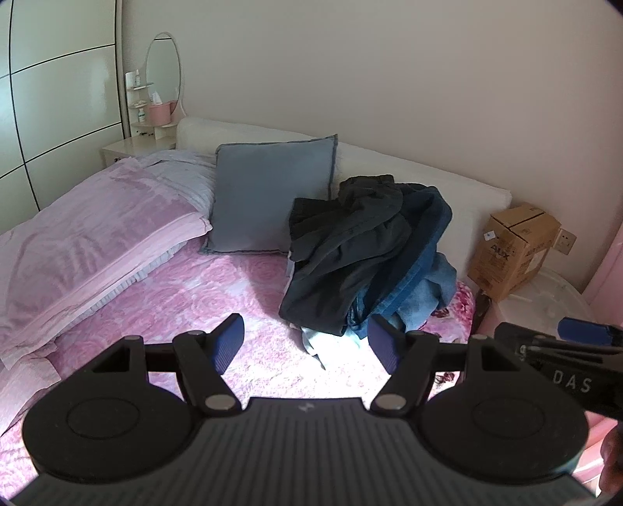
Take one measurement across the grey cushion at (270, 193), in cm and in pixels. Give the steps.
Physical size ≈ 36.8 cm
Edges: (215, 194), (329, 193)
Size in the image = √((329 - 215)² + (194 - 193)²) = 114 px
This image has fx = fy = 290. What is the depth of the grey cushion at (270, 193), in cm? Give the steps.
Distance = focal length × physical size / size in the image = 290 × 36.8 / 114 = 93.6 cm
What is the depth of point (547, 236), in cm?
66.8
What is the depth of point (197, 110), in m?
1.378
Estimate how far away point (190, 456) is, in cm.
4.2
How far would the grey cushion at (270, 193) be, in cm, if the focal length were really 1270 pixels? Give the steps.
Distance = focal length × physical size / size in the image = 1270 × 36.8 / 114 = 410.0 cm
